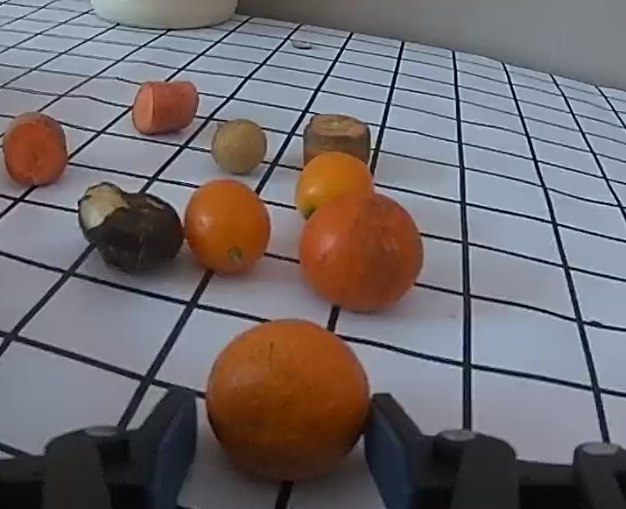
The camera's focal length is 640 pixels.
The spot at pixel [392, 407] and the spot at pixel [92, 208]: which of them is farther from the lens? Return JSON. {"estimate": "spot at pixel [92, 208]"}
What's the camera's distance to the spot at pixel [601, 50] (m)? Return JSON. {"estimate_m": 0.554}
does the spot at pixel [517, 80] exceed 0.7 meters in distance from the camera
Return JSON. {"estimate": false}
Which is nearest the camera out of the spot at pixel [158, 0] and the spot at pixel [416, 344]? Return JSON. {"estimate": "spot at pixel [416, 344]"}
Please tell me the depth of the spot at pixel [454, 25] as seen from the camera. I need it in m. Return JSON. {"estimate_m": 0.571}
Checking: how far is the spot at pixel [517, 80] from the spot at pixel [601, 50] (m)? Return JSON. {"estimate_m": 0.117}
